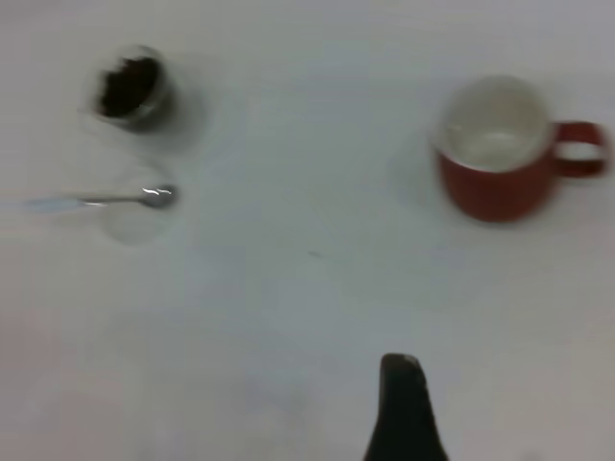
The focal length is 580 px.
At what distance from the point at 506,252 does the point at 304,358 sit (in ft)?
0.587

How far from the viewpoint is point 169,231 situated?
56.5cm

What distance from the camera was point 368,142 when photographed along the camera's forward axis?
1.718ft

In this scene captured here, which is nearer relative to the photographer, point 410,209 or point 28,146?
point 410,209

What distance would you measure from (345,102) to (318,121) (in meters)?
0.031

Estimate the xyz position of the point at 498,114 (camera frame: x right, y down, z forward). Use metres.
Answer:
(0.147, -0.091, 0.443)

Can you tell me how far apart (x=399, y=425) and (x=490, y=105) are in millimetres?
386

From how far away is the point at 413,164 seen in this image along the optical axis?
0.501 m

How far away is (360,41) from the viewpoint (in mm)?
566

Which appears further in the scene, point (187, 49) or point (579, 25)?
point (187, 49)

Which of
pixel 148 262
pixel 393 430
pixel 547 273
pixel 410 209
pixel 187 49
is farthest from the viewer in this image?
pixel 187 49

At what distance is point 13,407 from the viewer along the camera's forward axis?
555mm

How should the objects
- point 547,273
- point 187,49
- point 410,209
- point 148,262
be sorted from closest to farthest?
point 547,273 < point 410,209 < point 148,262 < point 187,49

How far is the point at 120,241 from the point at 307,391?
0.814ft

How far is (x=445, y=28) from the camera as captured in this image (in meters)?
0.541

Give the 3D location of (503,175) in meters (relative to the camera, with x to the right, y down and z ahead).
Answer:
(0.131, -0.040, 0.385)

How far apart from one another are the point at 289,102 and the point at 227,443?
31.6 centimetres

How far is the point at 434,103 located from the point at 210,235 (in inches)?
9.26

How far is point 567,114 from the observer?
1.550 feet

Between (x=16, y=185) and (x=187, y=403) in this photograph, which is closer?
(x=187, y=403)

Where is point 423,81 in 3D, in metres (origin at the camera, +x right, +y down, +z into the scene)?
(0.109, -0.139, 0.527)

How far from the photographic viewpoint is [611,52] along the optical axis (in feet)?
1.576

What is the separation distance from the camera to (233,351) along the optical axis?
49.7 cm
